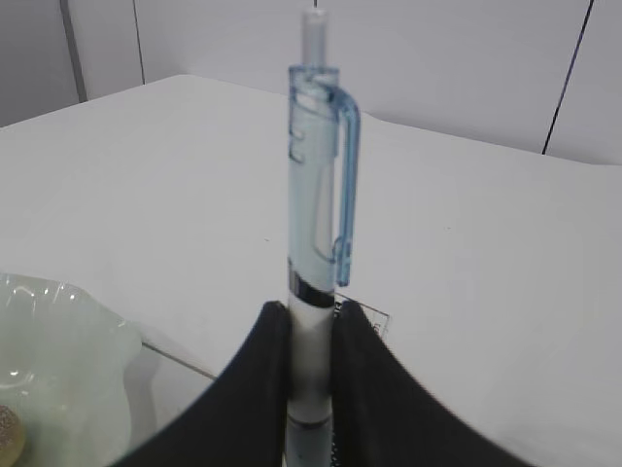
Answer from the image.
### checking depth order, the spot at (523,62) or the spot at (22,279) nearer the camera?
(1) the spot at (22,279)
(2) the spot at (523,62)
(1)

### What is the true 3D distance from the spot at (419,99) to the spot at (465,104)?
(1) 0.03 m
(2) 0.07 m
(2)

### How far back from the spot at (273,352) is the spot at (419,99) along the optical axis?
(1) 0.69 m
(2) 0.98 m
(1)

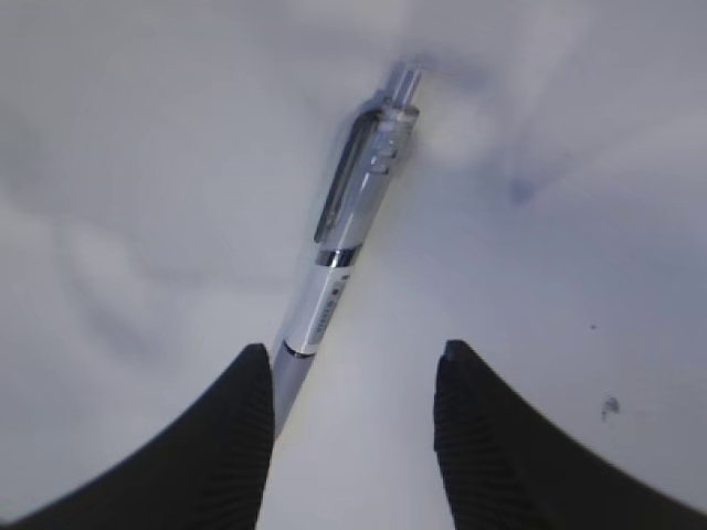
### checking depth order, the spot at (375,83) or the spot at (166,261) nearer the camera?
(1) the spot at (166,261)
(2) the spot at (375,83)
(2)

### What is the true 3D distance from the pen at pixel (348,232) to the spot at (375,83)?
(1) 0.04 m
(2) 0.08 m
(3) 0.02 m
(1)

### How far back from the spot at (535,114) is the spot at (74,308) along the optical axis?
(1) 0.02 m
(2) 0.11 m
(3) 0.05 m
(3)

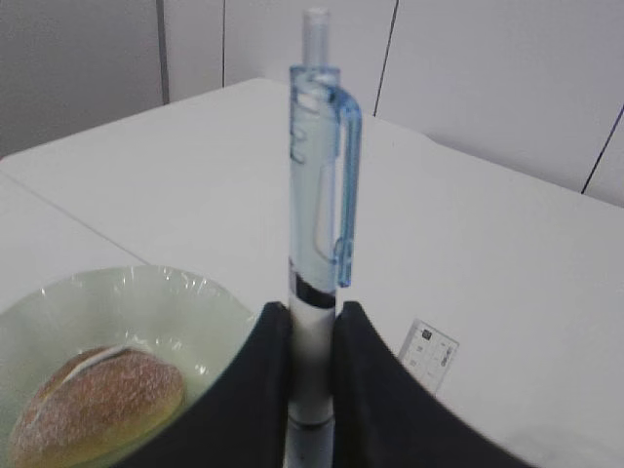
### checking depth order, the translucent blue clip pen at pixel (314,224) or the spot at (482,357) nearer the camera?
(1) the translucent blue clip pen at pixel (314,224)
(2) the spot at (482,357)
(1)

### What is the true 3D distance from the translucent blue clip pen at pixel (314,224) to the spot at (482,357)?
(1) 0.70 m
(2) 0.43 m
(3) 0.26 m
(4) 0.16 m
(2)

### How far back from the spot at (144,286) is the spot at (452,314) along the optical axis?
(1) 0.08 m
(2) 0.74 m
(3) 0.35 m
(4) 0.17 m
(1)

